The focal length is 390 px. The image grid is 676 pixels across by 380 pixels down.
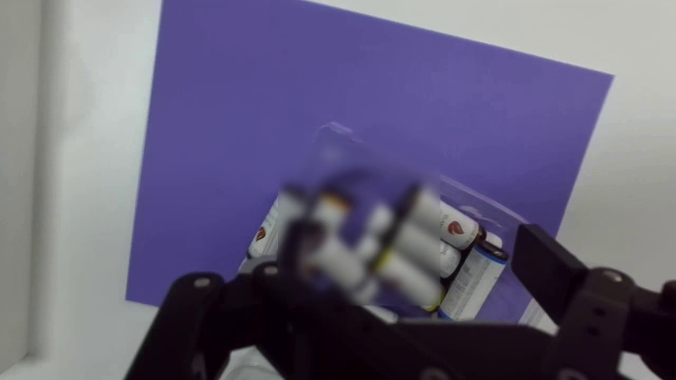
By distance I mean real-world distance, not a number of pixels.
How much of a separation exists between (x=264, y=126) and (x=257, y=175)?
0.038m

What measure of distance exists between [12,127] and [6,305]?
143 millimetres

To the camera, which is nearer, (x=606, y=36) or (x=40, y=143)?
(x=606, y=36)

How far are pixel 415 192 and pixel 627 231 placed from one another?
0.173 meters

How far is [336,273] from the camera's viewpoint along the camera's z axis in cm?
27.5

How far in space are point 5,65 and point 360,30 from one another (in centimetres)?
24.4

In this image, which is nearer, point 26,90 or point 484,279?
point 484,279

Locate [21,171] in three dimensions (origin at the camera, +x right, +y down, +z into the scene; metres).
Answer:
(-0.242, -0.016, 0.295)

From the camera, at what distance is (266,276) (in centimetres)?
11.2

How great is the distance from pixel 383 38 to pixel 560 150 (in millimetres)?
156

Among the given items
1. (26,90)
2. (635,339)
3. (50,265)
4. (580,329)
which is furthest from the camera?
(50,265)

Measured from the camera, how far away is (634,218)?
300 millimetres

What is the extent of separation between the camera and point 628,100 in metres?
0.282

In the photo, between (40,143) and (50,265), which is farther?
(50,265)

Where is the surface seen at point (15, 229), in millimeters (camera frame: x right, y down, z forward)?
(-252, 29, 301)

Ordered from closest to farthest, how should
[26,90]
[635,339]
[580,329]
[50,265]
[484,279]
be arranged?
[580,329]
[635,339]
[484,279]
[26,90]
[50,265]

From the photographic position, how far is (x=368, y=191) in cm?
30.1

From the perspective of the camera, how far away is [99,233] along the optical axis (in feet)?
1.044

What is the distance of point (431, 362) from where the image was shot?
0.238 feet

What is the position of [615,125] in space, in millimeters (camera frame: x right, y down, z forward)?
(203, -49, 286)

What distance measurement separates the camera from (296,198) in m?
0.280

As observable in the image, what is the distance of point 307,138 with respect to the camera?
295 mm

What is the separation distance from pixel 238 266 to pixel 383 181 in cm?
13.7
